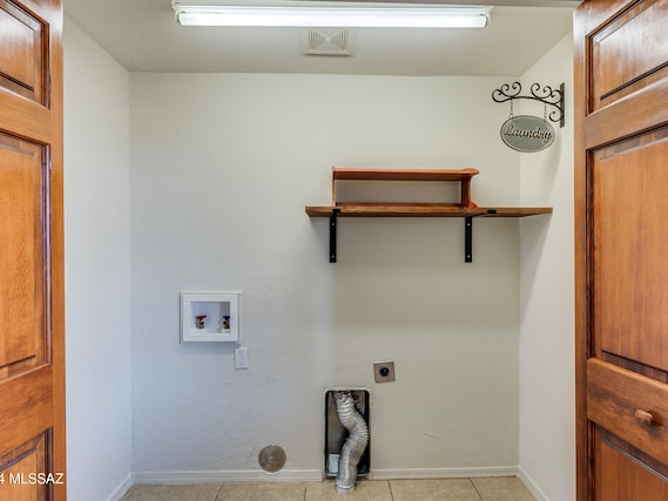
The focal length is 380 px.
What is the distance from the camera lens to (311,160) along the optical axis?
2.31 metres

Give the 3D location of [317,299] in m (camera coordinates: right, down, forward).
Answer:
(-0.10, 0.30, 2.32)

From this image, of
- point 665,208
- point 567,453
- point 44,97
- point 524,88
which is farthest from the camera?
point 524,88

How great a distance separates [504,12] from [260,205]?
1560mm

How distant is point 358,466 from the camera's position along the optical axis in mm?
2278

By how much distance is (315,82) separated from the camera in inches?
90.5

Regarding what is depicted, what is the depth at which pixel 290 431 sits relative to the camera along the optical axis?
7.57ft

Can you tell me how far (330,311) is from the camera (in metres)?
2.32

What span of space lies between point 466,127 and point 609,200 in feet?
4.55

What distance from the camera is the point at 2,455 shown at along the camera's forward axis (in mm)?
966

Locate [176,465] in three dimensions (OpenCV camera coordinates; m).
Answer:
(-0.94, 1.28, 2.29)

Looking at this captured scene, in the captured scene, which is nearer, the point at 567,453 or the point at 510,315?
the point at 567,453

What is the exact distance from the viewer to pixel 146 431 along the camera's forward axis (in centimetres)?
230

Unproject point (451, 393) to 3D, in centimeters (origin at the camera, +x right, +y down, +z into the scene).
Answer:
(72, 87, 232)

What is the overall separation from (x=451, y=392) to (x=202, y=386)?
151 cm

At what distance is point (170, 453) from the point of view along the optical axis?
7.53 ft

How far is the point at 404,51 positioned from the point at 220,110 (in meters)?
1.12

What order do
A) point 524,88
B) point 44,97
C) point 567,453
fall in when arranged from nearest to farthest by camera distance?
point 44,97
point 567,453
point 524,88

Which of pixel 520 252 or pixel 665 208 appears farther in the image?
pixel 520 252

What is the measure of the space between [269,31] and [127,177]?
1194mm

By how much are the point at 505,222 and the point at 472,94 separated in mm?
803

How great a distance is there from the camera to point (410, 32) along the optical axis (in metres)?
1.83
